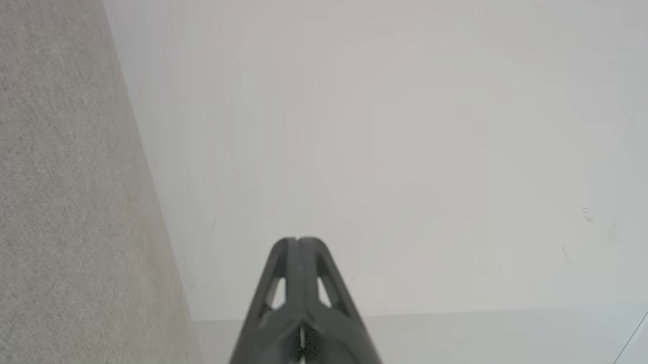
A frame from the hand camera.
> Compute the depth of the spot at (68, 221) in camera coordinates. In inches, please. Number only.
10.1
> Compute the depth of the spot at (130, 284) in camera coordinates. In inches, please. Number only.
13.7
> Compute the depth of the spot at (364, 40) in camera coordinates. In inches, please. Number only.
19.3
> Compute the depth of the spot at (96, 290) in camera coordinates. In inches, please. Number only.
11.3
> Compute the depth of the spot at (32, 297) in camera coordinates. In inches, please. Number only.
8.5
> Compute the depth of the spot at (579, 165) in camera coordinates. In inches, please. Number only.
22.7
